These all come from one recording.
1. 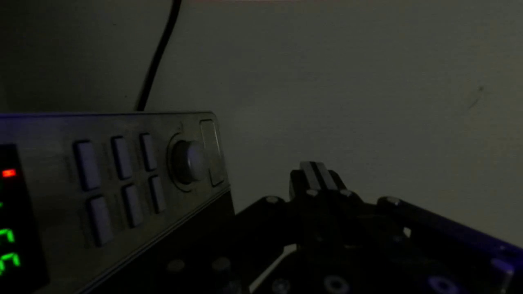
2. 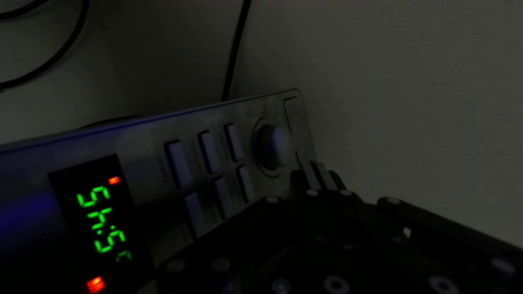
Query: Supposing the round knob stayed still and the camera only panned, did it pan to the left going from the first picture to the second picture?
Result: yes
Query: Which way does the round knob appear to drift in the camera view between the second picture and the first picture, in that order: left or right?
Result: left
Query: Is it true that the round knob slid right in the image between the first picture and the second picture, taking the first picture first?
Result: yes
